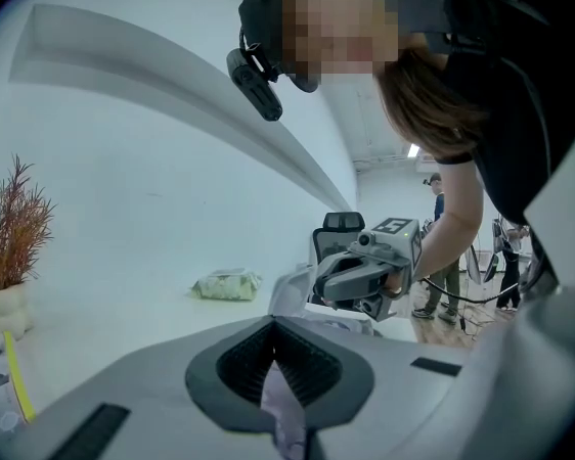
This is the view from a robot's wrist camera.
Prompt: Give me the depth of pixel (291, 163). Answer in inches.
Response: 47.1 in

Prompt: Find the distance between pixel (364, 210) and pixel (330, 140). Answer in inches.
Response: 133.6 in

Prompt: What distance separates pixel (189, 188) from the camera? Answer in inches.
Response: 18.6 in

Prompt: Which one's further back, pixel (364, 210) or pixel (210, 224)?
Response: pixel (364, 210)

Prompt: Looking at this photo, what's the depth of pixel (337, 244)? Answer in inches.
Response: 54.0 in

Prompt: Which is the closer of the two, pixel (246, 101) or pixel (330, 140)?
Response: pixel (246, 101)

